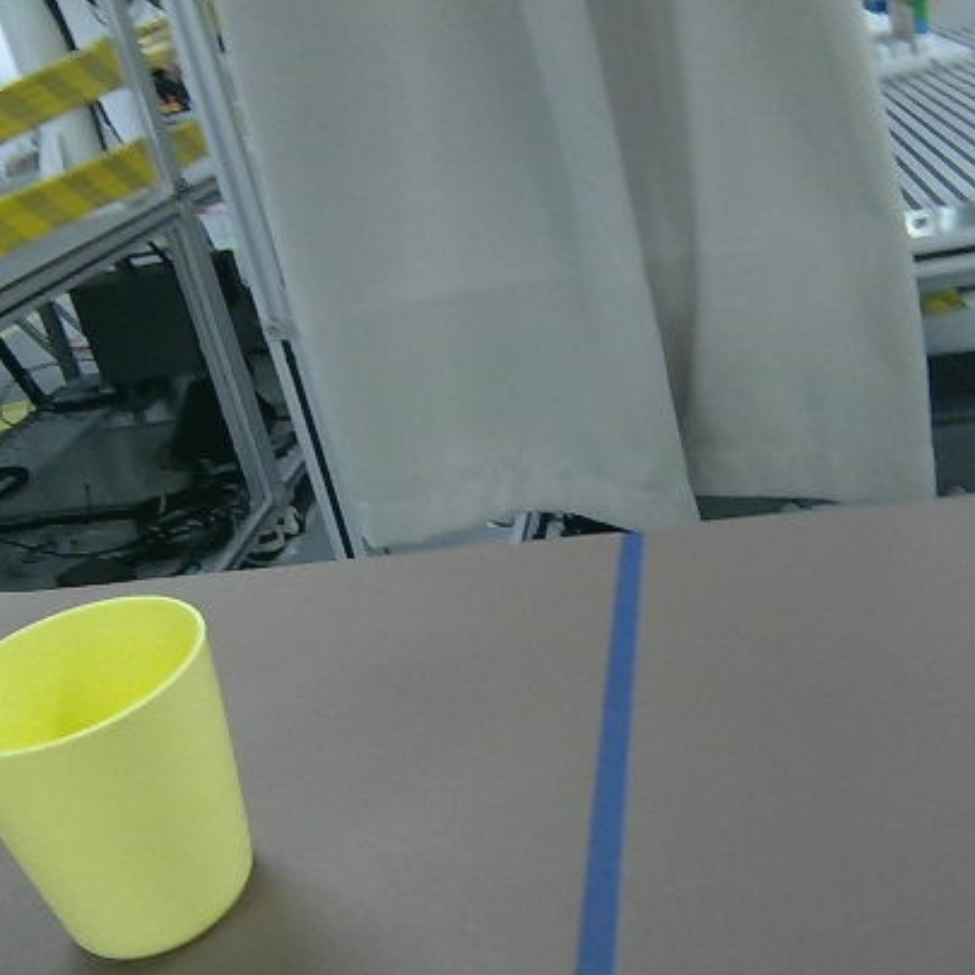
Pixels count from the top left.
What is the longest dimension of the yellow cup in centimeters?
11

